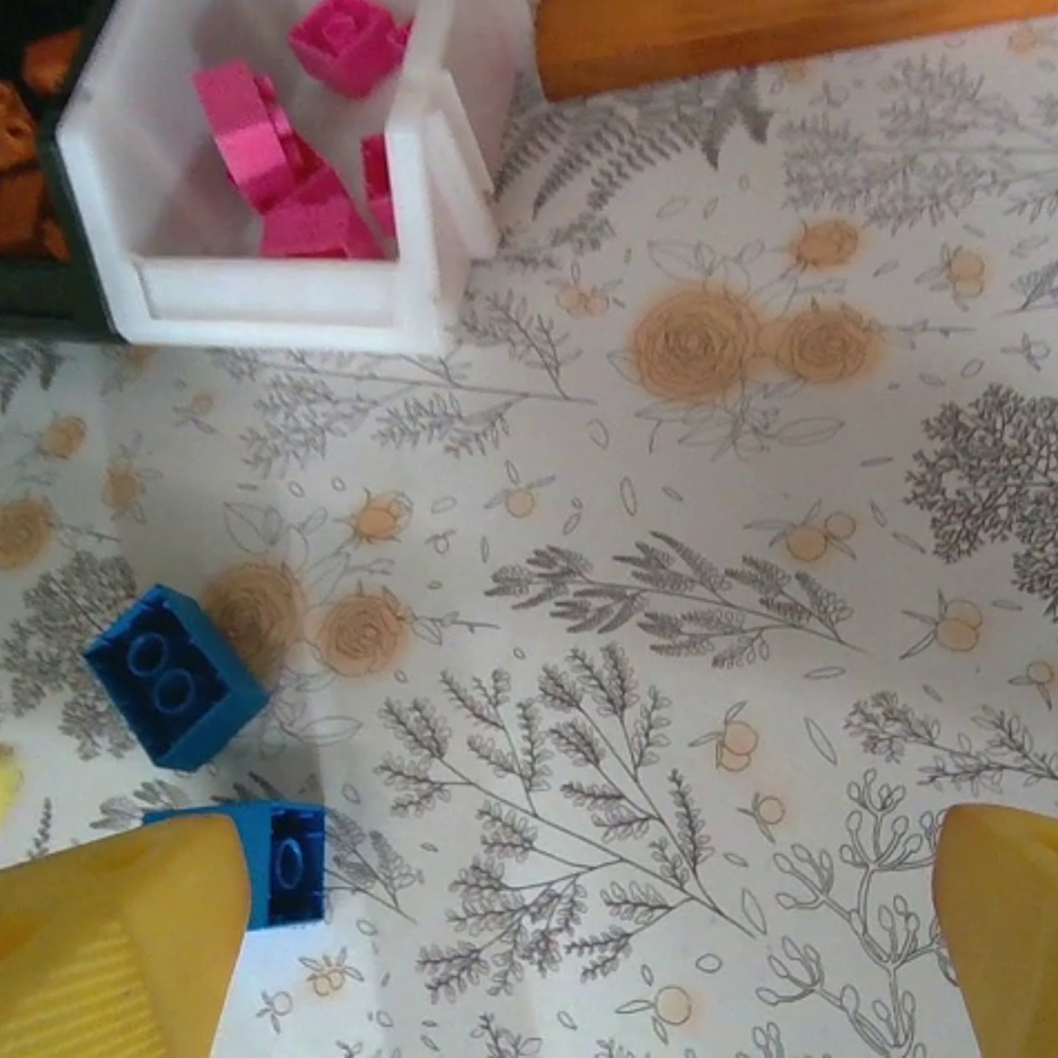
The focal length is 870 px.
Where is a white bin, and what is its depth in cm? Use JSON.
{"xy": [170, 230], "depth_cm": 30.7}
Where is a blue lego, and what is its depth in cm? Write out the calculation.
Position in the image: (176, 679)
Opposite edges: (122, 717), (226, 640)
Size in the image = sqrt((226 - 122)**2 + (717 - 640)**2) = 129 px
Actual size ~ 3.6 cm
Depth = focal length * actual size / size in the image = 870 * 3.6 / 129 = 24.3 cm
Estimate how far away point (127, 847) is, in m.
0.08
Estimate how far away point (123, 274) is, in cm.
28.4
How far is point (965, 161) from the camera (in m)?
0.29
